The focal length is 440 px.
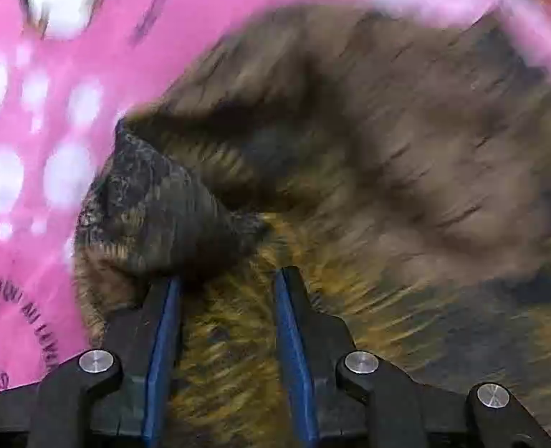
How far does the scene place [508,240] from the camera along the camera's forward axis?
5.98 inches

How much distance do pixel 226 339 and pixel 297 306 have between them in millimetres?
24

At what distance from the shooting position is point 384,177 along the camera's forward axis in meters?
0.15

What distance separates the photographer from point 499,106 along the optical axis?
0.17 metres

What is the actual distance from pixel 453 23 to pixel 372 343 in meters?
0.15

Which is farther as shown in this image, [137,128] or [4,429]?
[137,128]

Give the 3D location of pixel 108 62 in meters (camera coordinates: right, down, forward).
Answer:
(-0.060, -0.058, 0.144)

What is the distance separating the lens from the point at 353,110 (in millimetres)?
151

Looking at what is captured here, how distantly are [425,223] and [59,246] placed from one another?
4.82 inches

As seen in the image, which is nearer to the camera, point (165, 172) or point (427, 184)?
point (165, 172)

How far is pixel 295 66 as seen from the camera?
5.61 inches

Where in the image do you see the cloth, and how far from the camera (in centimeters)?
(159, 209), 11.1 centimeters

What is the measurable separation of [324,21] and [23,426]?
0.499 feet

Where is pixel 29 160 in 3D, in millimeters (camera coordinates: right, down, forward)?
(-82, -20, 130)

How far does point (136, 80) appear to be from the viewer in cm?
14.6

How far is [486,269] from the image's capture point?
0.484 feet

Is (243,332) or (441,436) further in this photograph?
(243,332)

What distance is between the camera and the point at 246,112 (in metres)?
0.14
